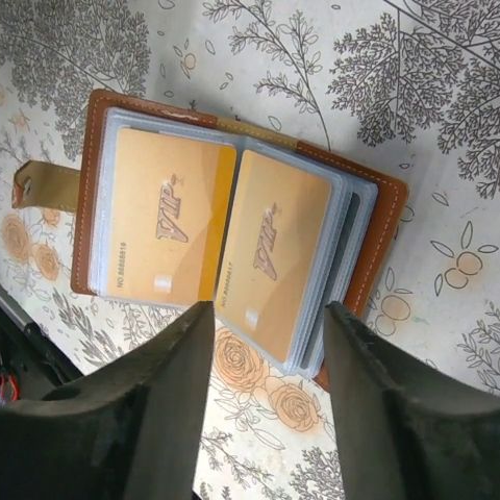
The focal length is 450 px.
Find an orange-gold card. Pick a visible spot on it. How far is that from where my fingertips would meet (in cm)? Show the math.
Where the fingertips would meet: pixel (267, 310), depth ≈ 14.9 cm
Orange-gold card: pixel (175, 171), depth ≈ 21.1 cm
Ahead = object depth - fingertip depth = 21.1 - 14.9 = 6.2 cm
Right of the fingertips ≈ -4.3 cm
Down from the fingertips ≈ -5.7 cm
Distance = sqrt(ahead^2 + right^2 + down^2) = sqrt(6.2^2 + (-4.3)^2 + (-5.7)^2) = 9.5 cm
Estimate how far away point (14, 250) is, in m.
0.35
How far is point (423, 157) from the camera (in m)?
0.18
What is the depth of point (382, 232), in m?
0.18
